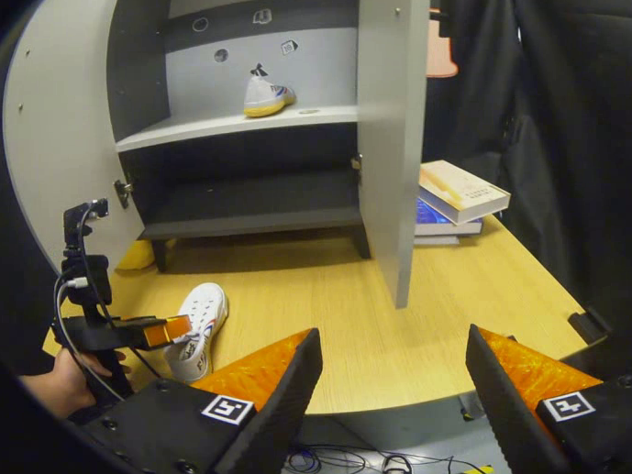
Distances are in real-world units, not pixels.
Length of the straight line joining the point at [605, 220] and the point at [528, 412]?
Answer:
35.0 inches
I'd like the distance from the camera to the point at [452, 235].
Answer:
22.7 inches
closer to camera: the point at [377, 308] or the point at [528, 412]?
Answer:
The point at [528, 412]
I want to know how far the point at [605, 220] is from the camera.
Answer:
20.5 inches
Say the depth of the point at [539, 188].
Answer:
30.4 inches
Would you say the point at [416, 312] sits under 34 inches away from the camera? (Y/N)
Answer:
Y
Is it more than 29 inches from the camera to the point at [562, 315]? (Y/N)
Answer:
N
